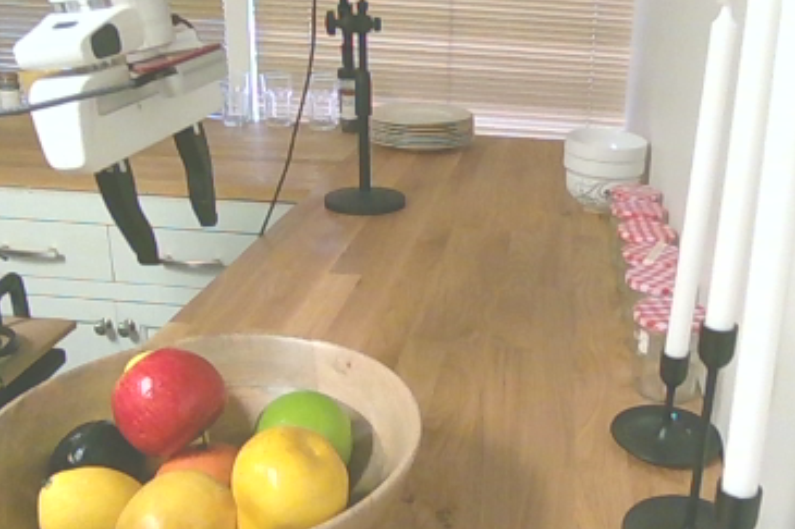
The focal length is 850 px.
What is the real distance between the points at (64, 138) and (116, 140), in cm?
4.4
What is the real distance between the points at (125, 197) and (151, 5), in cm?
15.7
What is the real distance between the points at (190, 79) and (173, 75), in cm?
2.1
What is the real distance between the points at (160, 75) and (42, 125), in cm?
11.8
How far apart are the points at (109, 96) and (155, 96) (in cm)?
5.1
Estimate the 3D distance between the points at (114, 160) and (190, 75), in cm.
12.5
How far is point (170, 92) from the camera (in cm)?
74.5
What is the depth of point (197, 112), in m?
0.778
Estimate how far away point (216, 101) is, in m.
0.806
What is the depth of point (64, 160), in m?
0.650
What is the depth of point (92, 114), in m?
0.658
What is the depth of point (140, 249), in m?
0.732
